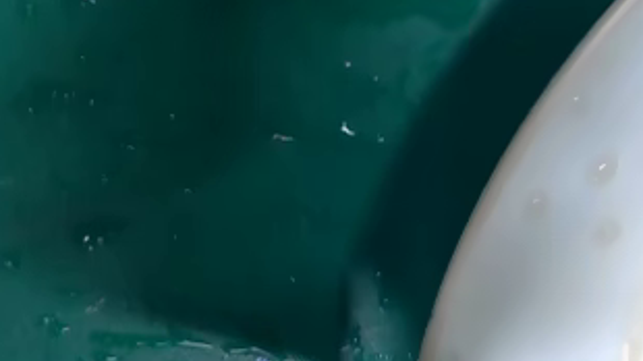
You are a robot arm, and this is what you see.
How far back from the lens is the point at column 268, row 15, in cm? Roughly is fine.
9 cm
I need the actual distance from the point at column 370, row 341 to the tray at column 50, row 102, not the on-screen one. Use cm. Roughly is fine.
6 cm
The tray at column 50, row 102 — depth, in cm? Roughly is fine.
9 cm
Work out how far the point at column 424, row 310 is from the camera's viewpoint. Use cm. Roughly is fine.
10 cm
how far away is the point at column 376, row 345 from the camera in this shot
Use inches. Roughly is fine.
4 in
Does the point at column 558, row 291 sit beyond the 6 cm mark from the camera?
Yes
